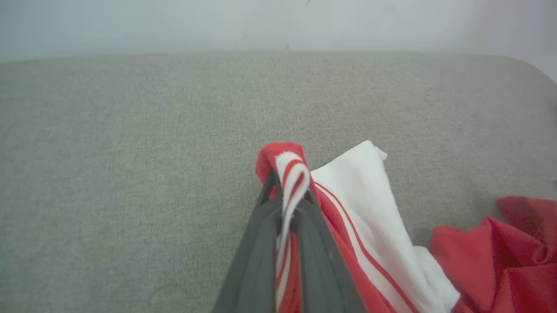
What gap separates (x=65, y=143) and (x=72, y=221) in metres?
0.075

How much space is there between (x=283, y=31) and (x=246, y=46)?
8.3 centimetres

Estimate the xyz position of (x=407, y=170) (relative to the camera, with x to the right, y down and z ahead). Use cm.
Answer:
(12.1, 0.5, 20.0)

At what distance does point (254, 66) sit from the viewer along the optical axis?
0.258 m

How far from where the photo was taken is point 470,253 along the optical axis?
5.44 inches

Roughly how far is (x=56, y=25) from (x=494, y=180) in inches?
26.34

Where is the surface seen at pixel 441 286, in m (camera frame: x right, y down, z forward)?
(0.103, 0.078, 0.131)

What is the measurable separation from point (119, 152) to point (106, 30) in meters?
0.346

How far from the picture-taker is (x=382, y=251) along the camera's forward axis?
0.146 m

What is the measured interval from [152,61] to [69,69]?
8.9 centimetres

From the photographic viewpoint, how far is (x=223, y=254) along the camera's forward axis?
145 millimetres

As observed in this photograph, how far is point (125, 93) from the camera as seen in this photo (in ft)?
0.691

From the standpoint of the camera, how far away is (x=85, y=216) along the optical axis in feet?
0.477

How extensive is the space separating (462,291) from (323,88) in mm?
218

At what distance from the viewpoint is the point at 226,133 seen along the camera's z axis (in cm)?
19.5

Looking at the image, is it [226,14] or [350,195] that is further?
[226,14]

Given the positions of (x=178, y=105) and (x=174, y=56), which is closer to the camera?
(x=178, y=105)

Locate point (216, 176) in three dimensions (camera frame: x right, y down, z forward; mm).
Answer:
(-52, 9, 173)

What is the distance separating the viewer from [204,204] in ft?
0.524

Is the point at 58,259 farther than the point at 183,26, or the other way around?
the point at 183,26

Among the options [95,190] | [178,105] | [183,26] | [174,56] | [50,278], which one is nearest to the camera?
[50,278]

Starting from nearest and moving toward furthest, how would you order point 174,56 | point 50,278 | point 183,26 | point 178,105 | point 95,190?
point 50,278 < point 95,190 < point 178,105 < point 174,56 < point 183,26

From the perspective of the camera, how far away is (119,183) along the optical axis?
16.0 centimetres
